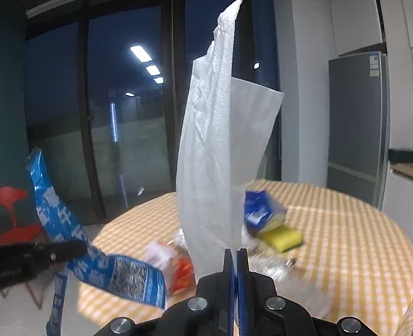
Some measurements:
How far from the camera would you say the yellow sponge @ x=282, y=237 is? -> About 0.434 meters.
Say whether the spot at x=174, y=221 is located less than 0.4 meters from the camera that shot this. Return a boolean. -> False
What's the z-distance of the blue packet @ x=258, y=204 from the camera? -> About 0.445 meters.
